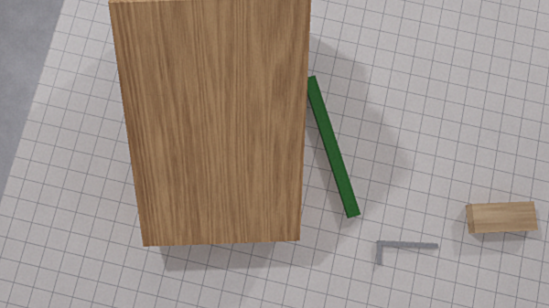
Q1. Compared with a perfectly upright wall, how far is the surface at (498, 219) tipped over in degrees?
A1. 90

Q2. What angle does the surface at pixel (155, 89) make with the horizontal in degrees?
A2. 41

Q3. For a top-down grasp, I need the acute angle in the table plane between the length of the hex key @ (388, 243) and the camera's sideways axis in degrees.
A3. 2

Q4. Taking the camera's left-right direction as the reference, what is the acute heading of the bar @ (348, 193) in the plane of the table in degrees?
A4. 73

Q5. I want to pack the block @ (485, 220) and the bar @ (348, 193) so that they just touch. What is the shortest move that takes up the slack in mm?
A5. 90

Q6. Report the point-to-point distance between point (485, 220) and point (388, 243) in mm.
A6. 80

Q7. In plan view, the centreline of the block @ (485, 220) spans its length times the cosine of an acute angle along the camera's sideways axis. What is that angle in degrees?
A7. 3

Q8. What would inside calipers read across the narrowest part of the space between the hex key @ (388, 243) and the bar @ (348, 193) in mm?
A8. 24

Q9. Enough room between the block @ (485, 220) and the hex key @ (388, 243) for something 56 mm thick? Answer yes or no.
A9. No.

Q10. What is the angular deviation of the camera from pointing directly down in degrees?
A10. 11

